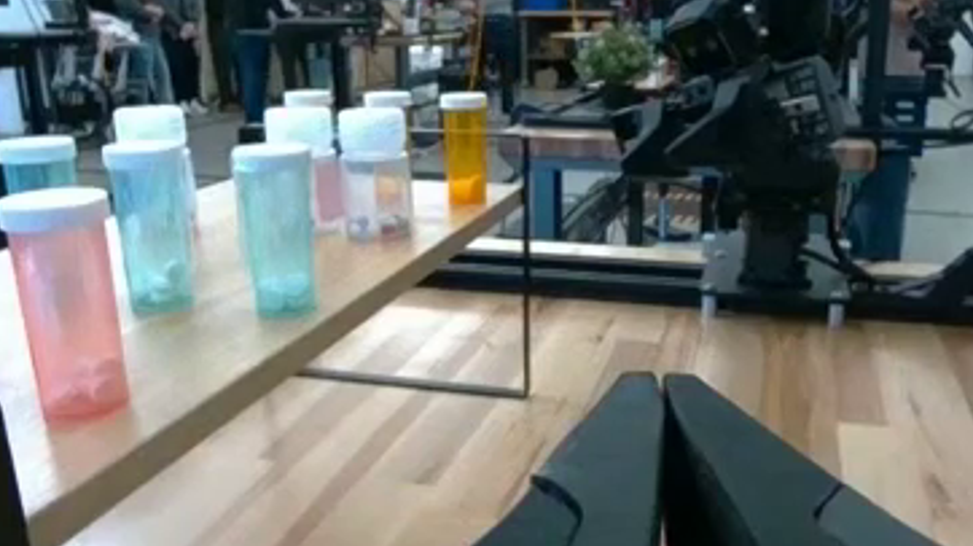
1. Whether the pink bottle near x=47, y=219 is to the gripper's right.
no
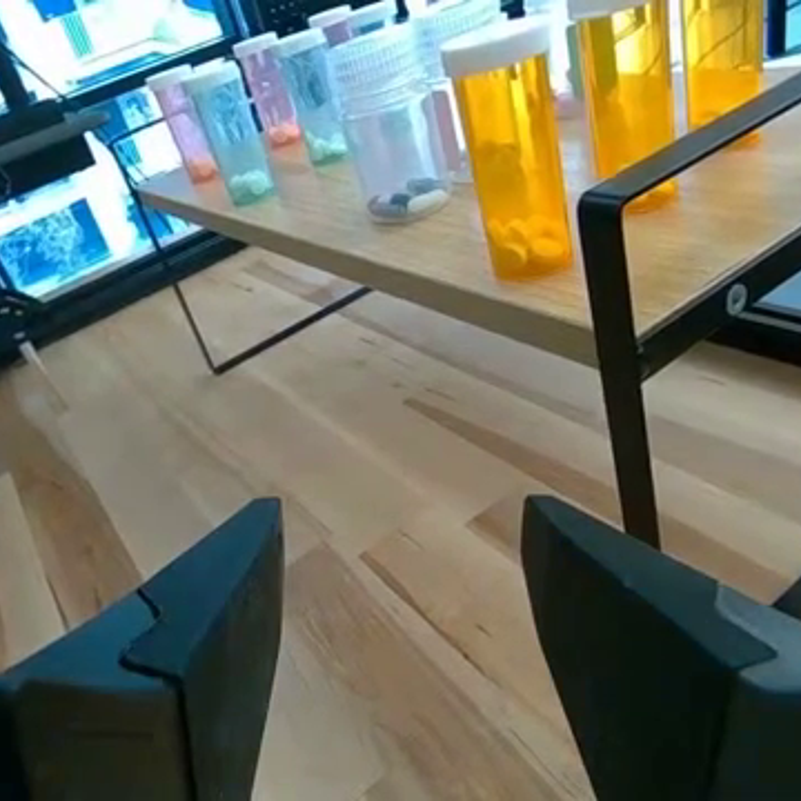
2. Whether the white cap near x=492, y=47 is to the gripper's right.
yes
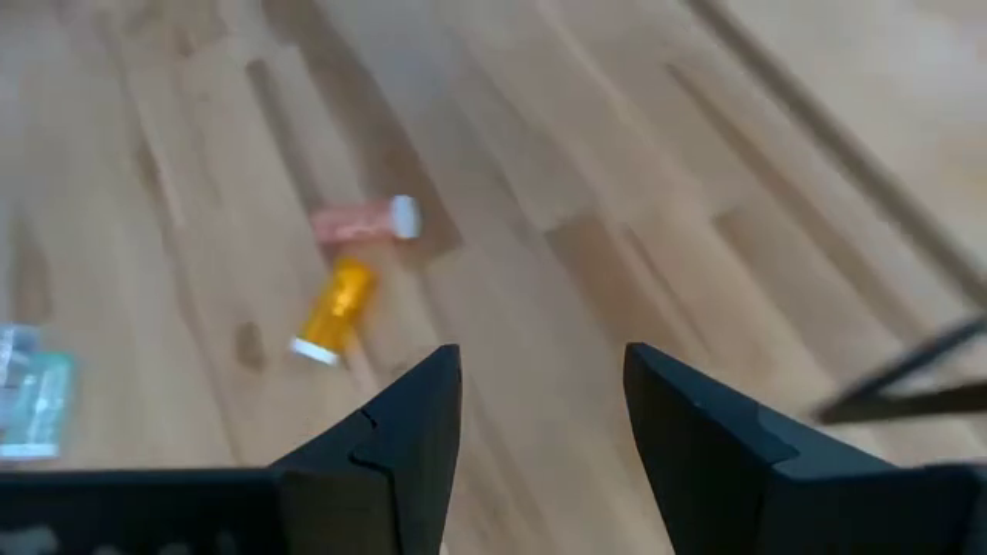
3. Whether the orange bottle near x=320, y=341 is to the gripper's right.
no
